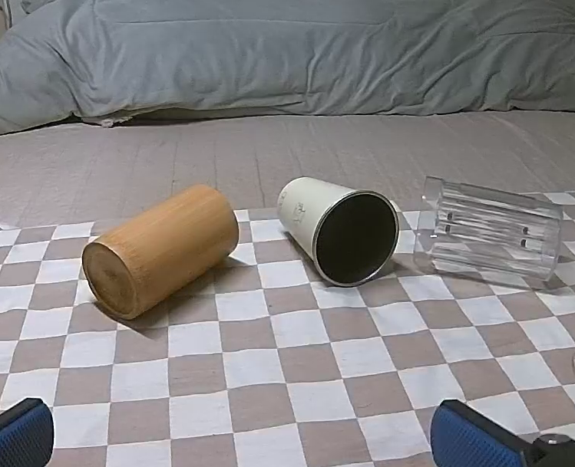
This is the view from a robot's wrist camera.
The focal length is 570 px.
[INFO] measured distance pixel (x=325, y=168) to pixel (x=500, y=42) (mm): 635
[INFO] range to pixel (x=500, y=42) (mm): 1219
[INFO] camera depth of pixel (x=244, y=387) (mm): 380
[INFO] depth at pixel (x=82, y=331) (mm): 422
